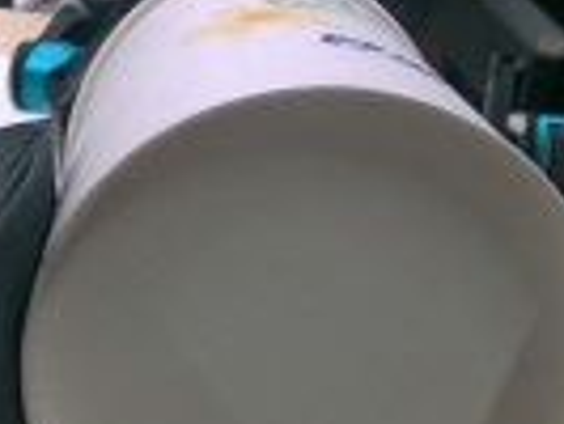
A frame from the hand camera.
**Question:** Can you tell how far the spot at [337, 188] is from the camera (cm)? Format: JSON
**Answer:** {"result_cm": 8.0}

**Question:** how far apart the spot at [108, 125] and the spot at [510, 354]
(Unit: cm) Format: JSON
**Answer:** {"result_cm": 4.4}

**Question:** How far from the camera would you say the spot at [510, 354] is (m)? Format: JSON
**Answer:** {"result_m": 0.085}

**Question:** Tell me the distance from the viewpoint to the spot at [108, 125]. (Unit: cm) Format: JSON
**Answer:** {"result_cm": 9.2}

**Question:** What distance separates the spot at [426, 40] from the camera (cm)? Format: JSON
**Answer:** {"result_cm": 20.8}

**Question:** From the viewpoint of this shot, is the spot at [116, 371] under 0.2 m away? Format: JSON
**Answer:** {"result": true}

